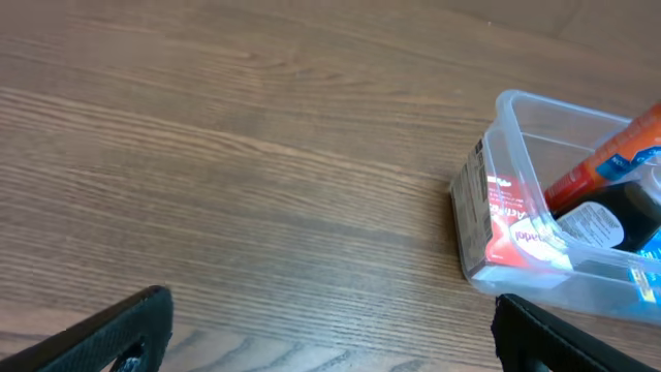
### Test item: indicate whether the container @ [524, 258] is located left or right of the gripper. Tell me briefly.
Going by the photo, right.

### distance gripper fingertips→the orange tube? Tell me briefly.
Close to 0.271 metres.

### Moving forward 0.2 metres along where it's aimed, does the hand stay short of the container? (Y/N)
N

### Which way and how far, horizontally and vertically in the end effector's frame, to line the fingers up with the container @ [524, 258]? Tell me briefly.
It's 0.125 metres to the right and 0.065 metres down.

